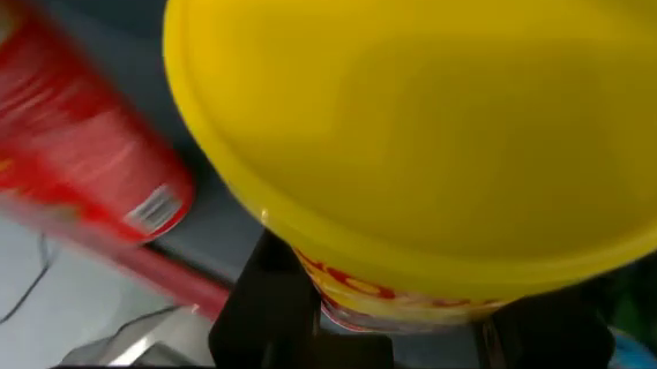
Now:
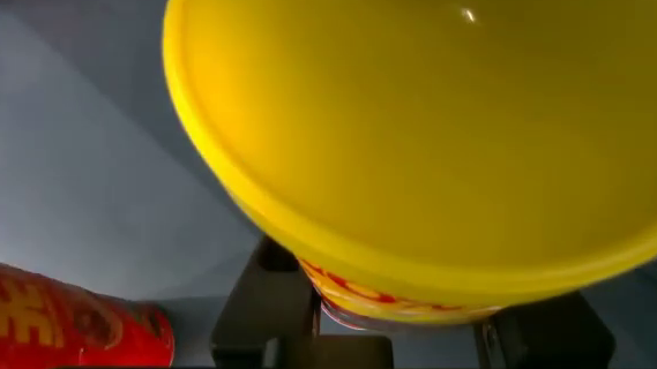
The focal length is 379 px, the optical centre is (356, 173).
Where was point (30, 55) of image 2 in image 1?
out of view
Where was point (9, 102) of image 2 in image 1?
out of view
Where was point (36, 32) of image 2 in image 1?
out of view
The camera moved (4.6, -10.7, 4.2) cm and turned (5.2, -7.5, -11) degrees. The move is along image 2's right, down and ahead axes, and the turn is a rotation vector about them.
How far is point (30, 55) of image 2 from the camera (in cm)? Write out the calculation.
In image 1: out of view, so can't triangulate
Depth ≈ 38.0 cm
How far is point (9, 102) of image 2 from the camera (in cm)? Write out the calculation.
In image 1: out of view, so can't triangulate
Depth ≈ 35.6 cm
